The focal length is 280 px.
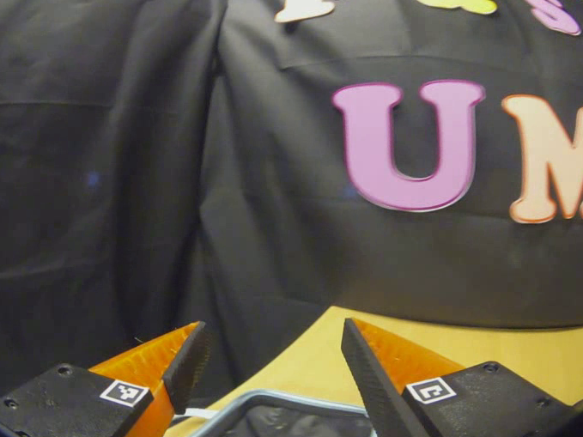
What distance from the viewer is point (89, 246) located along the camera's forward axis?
0.49 m

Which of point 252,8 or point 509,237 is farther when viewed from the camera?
point 252,8

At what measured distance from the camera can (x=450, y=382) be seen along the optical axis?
0.223 ft

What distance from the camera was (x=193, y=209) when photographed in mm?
726

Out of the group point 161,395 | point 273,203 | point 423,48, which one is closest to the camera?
point 161,395

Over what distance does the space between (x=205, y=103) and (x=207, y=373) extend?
994 millimetres

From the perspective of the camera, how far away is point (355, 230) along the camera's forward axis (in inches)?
24.98

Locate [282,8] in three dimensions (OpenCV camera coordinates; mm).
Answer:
(-11, -687, 571)

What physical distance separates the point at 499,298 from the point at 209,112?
0.94 meters

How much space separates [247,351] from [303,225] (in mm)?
562

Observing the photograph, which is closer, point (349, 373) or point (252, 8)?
point (349, 373)

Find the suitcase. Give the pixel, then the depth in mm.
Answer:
[239,409], 309 mm

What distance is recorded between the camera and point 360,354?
11.3 cm

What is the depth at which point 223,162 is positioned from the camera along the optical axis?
747 millimetres

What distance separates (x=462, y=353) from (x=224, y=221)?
2.399 feet

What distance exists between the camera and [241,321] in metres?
0.83

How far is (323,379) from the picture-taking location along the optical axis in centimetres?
43.9

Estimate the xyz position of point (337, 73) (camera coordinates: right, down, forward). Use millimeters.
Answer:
(113, -380, 549)

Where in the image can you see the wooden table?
(523, 362)
